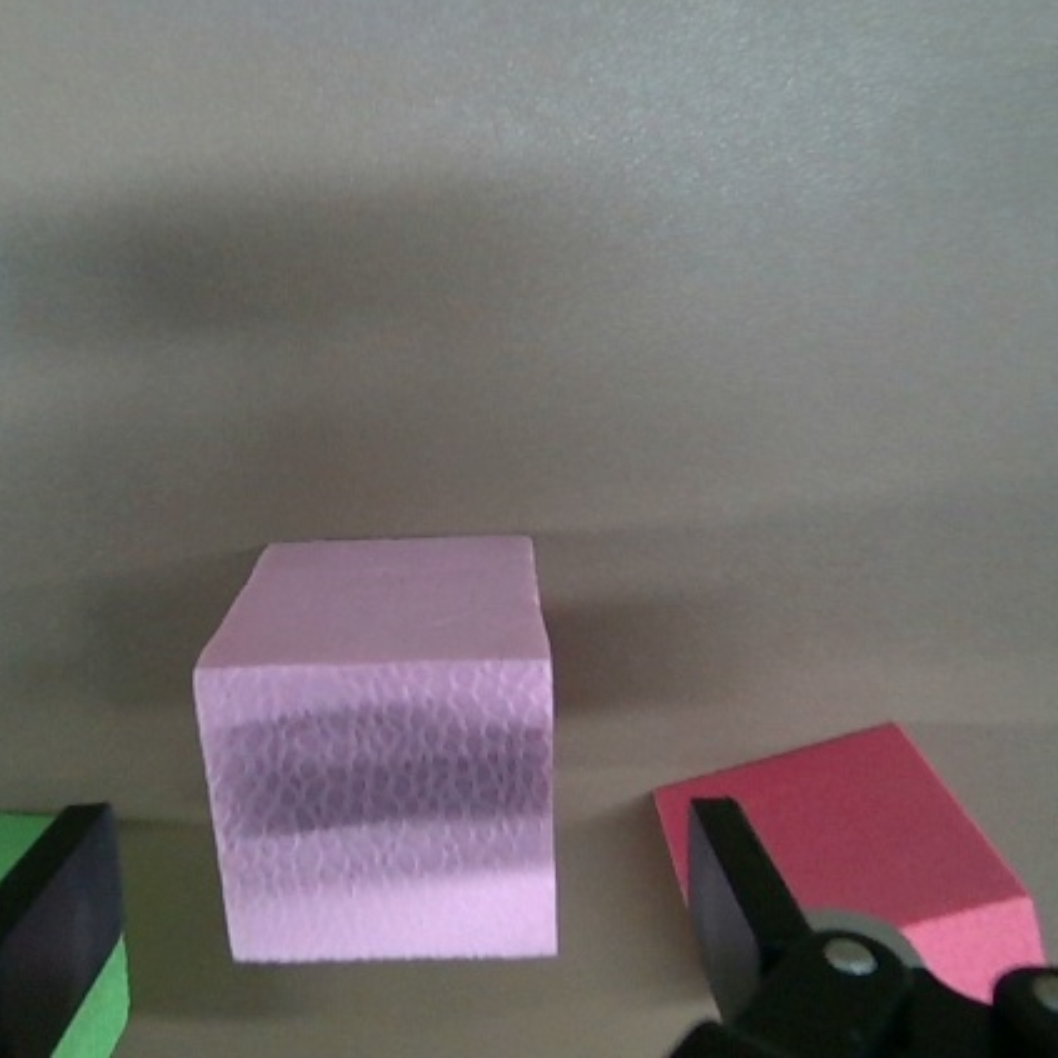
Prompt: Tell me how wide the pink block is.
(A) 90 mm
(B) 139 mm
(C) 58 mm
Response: C

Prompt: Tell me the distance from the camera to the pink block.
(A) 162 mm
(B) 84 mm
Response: A

